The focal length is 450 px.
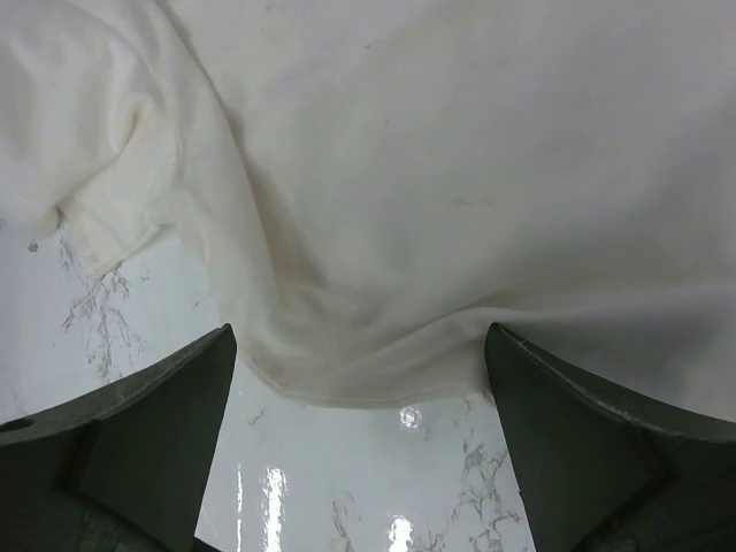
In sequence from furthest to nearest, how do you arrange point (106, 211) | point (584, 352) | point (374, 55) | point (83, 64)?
point (106, 211), point (83, 64), point (374, 55), point (584, 352)

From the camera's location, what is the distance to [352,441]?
18.4 centimetres

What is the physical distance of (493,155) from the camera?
0.147 m

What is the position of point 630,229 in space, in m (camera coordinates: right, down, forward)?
(0.078, -0.014, 0.132)

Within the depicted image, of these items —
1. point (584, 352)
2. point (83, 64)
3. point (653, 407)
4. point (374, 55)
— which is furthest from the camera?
point (83, 64)

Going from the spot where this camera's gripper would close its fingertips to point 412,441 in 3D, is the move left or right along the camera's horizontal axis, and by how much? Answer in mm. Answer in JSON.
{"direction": "right", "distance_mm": 20}

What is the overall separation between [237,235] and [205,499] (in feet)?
0.474

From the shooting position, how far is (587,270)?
0.138 metres

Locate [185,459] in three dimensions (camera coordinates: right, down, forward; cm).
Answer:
(-4.4, 4.4, 10.9)

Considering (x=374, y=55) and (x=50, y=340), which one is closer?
(x=374, y=55)

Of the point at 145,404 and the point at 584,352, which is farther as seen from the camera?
the point at 584,352

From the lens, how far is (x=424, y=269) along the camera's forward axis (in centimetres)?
16.1

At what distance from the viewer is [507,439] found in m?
0.132

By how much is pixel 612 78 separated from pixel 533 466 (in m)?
0.111

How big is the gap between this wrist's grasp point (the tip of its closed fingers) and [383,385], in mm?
28

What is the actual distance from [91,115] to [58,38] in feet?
0.127

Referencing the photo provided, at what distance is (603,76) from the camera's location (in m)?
0.131

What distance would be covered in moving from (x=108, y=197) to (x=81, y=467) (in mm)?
186

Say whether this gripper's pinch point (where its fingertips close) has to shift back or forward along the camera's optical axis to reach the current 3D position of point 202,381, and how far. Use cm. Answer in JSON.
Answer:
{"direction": "back", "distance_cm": 2.8}

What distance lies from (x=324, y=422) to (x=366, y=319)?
0.170ft

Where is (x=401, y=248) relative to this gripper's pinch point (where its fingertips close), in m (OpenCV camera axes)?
(0.015, -0.031, 0.015)

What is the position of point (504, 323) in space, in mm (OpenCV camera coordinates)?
(45, 15, 145)

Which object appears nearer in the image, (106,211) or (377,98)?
(377,98)

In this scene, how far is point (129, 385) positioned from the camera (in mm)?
96

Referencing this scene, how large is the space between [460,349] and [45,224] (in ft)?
0.807

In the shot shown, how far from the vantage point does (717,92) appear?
4.70 inches

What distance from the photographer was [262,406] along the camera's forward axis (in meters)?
0.204
